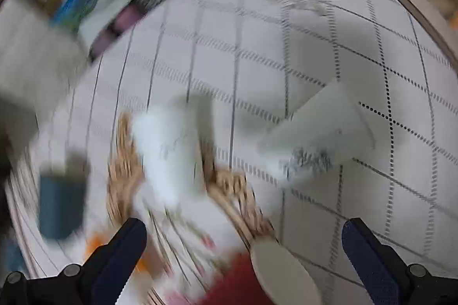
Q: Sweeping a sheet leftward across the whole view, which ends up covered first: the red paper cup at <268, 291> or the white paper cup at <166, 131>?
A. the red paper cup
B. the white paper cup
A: A
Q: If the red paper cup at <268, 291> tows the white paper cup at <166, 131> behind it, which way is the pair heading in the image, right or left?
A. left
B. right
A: B
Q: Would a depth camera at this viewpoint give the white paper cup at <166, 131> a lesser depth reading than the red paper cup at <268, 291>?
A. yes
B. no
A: B
